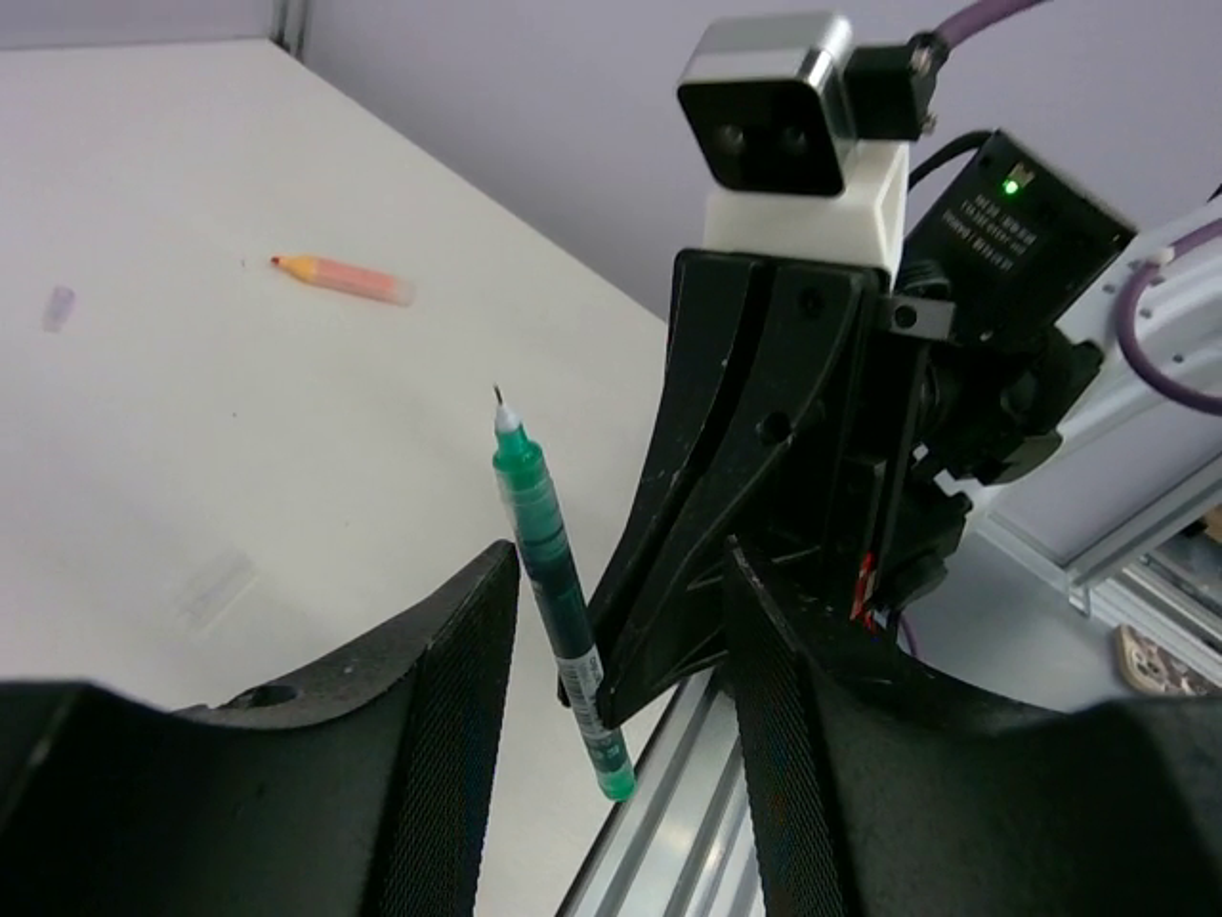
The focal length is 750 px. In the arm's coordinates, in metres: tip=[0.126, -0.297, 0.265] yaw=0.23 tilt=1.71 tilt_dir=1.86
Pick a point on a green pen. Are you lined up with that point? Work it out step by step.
Green pen: pixel (527, 491)
Spot straight below the gripper: (583, 599)
Offset right in the image ≈ -0.022 m
Offset up in the image ≈ -0.003 m
Image right, in the arm's axes = (cos(yaw), sin(yaw)) = (cos(0.23), sin(0.23)) = (0.974, 0.228)
Image up, in the arm's axes = (-sin(yaw), cos(yaw)) = (-0.228, 0.974)
Move = offset right × image right + offset up × image up = -0.022 × (0.974, 0.228) + (-0.003) × (-0.228, 0.974) = (-0.021, -0.008) m
Target = tip + move = (0.126, -0.297) + (-0.021, -0.008) = (0.105, -0.305) m
Distance to move = √((-0.021)² + (-0.008)²) = 0.022 m
Lined up (within 0.02 m)? 0.022 ≥ 0.02, so no
